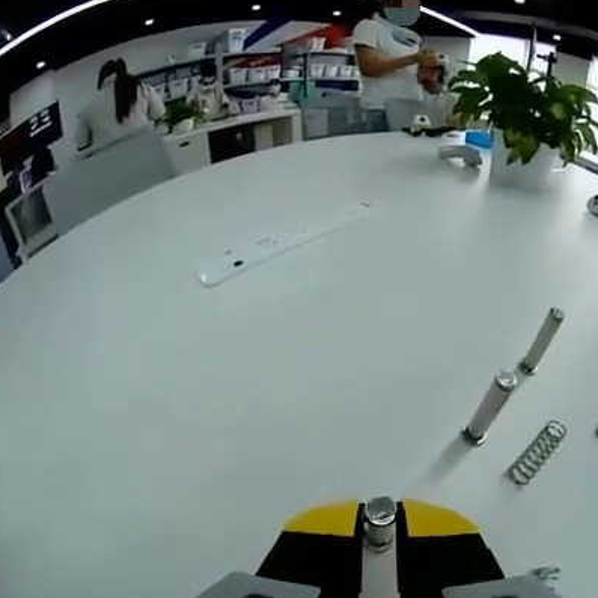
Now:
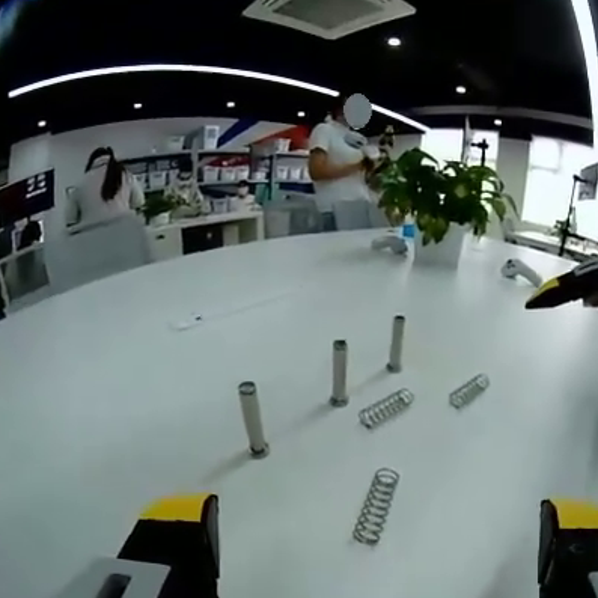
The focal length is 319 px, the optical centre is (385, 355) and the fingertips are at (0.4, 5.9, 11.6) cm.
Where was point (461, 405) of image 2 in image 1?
out of view
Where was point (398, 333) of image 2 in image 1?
[548, 332]
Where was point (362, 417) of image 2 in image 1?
[512, 471]
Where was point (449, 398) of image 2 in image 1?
[596, 430]
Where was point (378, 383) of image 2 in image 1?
[512, 396]
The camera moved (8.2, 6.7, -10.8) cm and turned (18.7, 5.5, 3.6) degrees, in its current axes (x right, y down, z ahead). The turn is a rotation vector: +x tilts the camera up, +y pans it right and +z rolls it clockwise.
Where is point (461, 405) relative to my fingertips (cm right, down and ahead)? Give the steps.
Same point in image 1: out of view, so can't triangulate
Depth by eye: about 28.6 cm
Right of the camera: about 7.0 cm
Down from the camera: about 4.6 cm
From the fingertips = (right, down, depth) - fingertips = (7.0, 4.6, 28.6) - (0.4, 5.9, 11.6) = (6.6, -1.3, 17.0) cm
Is that point where the fingertips would close? no
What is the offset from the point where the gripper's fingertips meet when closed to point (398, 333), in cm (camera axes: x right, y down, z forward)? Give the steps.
Same point in image 1: (548, 332)
Lens distortion: too large to triangulate
Depth by eye: about 31.6 cm
Right of the camera = (x - centre x) * depth / focal length = (398 - 385) * 31.6 / 319 = 1.3 cm
Down from the camera = (y - centre y) * depth / focal length = (333 - 355) * 31.6 / 319 = -2.2 cm
From the fingertips = (right, down, depth) - fingertips = (1.3, -2.2, 31.6) - (0.4, 5.9, 11.6) = (0.9, -8.1, 20.0) cm
Is that point where the fingertips would close? no
